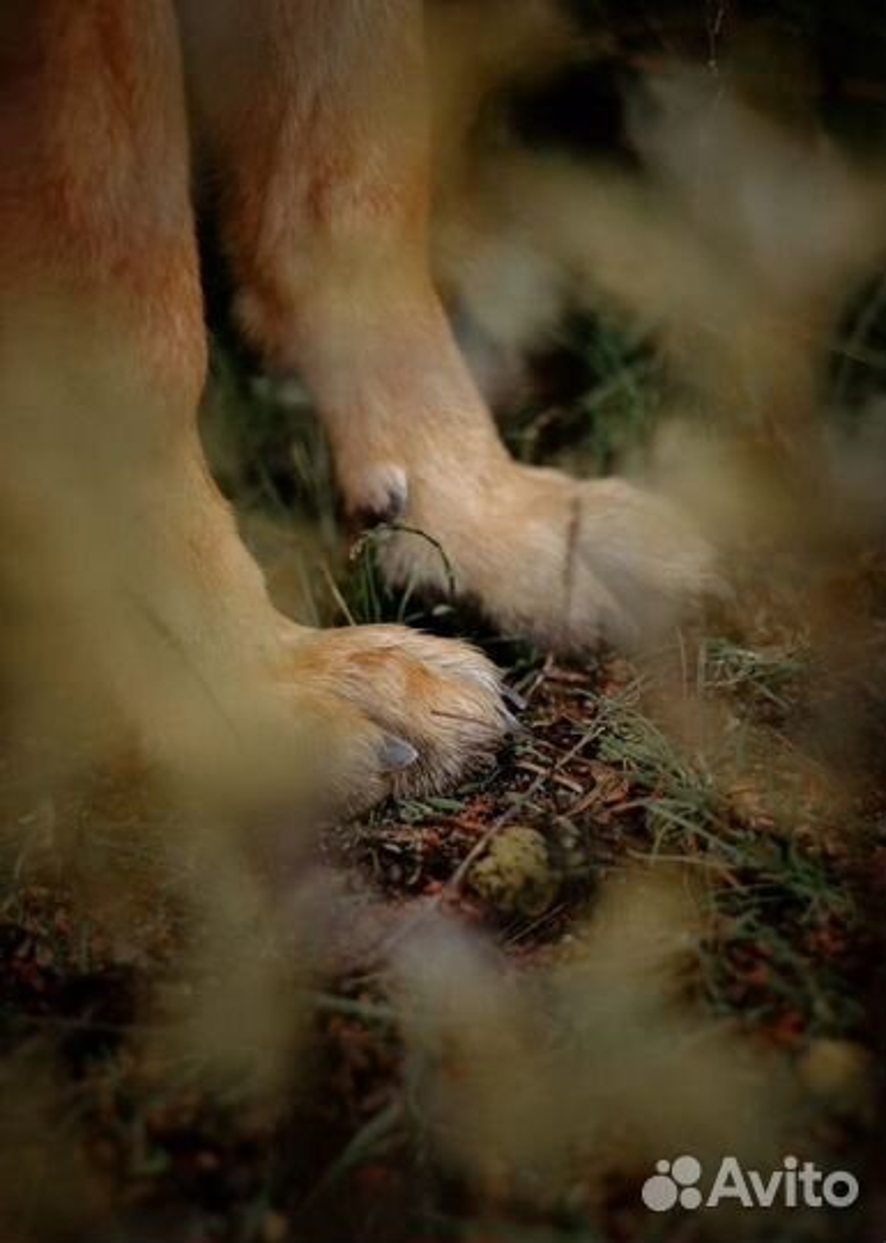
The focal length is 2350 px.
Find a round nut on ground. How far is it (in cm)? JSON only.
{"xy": [516, 873], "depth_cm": 69.8}
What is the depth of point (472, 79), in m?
0.924
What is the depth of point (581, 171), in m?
0.987
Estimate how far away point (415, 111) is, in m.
0.830
